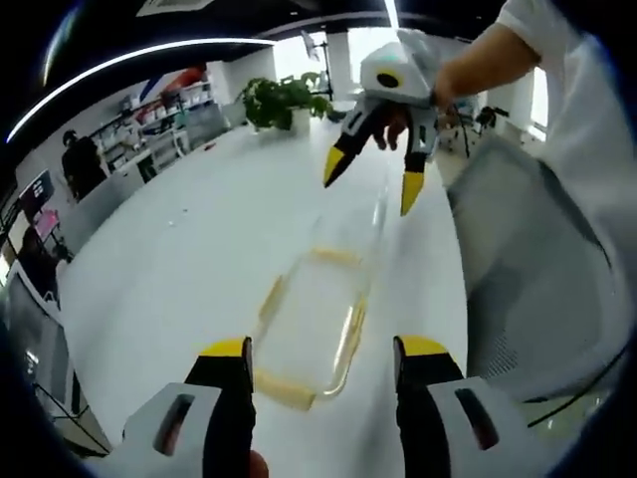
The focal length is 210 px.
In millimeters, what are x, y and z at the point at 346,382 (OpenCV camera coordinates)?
(23, 143, 175)

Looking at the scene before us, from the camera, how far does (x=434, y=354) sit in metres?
0.077

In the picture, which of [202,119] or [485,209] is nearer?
[485,209]

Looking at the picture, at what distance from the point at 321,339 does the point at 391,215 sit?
24.2 centimetres

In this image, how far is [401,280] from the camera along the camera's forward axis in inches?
10.23

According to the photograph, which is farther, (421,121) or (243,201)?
(243,201)

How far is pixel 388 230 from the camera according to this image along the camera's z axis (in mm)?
330

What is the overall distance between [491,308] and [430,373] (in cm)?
21.5

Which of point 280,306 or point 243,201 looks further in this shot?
point 243,201

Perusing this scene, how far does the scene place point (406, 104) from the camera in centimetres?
19.5

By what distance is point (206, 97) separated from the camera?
13.126ft

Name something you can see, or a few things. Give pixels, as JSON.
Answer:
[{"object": "clear container", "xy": [314, 324]}]

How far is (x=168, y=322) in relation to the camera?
23.2 centimetres

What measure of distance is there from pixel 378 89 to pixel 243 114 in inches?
55.11

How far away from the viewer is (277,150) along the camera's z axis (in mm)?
680

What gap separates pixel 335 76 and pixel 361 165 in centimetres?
552.8

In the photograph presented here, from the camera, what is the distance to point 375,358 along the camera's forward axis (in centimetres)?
19.2

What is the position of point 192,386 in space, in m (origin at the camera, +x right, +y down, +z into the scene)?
(-0.049, 0.055, 0.053)
